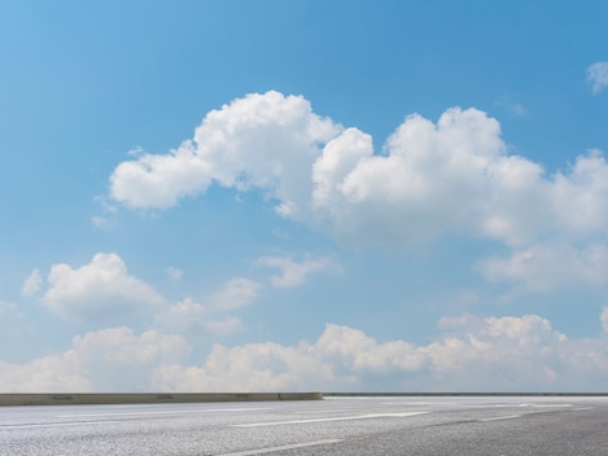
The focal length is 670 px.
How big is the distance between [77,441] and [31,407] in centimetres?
1714

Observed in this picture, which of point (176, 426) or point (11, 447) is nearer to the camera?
point (11, 447)

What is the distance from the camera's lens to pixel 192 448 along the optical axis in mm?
7070

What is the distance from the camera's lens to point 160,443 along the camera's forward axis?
7696 millimetres

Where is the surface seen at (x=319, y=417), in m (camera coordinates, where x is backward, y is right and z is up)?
(-12.98, 0.30, -3.70)

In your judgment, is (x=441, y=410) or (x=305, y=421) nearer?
(x=305, y=421)

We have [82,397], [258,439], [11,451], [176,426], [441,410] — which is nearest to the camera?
[11,451]

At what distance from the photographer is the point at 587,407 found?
2191 centimetres

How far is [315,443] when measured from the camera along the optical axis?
7.76 m

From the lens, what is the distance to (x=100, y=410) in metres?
18.7

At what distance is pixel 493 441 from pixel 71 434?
18.1 feet

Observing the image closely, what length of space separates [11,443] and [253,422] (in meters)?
4.50

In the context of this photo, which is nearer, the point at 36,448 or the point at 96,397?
the point at 36,448

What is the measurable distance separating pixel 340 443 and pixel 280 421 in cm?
389

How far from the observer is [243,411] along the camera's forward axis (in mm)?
16365

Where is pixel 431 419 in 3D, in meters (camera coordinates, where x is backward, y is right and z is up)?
(-12.97, 2.47, -3.71)

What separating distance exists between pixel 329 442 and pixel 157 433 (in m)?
2.59

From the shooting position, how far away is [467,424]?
456 inches

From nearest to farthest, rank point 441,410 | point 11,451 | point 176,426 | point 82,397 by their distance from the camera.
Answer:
point 11,451 < point 176,426 < point 441,410 < point 82,397

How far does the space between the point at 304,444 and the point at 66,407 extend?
682 inches

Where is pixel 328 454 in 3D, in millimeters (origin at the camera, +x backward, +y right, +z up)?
(-6845, 253, -2321)

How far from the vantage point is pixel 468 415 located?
14642 millimetres

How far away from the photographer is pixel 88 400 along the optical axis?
27814 mm
